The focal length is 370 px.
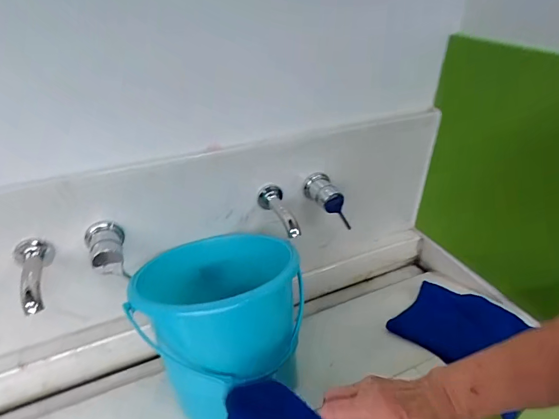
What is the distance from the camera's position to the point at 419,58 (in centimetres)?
72.4

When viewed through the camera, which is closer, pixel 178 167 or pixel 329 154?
pixel 178 167

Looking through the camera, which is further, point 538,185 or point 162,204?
point 538,185

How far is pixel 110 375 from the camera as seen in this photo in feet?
2.311

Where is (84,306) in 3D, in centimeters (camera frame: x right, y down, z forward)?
(-34.6, 17.3, 65.9)

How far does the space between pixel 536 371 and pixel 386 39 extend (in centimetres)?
45.7

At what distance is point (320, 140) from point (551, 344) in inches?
18.75

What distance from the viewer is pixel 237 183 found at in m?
0.695

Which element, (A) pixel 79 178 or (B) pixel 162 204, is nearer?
(A) pixel 79 178

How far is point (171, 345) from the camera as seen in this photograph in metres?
0.500

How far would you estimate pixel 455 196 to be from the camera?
35.75 inches

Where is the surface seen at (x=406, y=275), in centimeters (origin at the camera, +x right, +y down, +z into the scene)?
(32.8, 17.0, 96.1)

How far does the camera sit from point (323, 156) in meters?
0.748

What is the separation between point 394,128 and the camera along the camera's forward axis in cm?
76.6

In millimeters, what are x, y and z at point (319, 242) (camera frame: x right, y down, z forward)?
(90, 73, 833)

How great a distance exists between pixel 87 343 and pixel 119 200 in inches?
10.84

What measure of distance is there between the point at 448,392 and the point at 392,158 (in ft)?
1.772

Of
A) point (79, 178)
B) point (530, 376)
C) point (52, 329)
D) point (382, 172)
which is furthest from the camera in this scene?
point (382, 172)

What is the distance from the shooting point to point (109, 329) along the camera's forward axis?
69.2 cm

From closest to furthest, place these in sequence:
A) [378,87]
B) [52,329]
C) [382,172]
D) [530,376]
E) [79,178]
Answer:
1. [530,376]
2. [79,178]
3. [52,329]
4. [378,87]
5. [382,172]

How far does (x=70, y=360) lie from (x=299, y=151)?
566mm

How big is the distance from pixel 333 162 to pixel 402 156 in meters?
0.175

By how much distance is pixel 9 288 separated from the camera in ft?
2.042
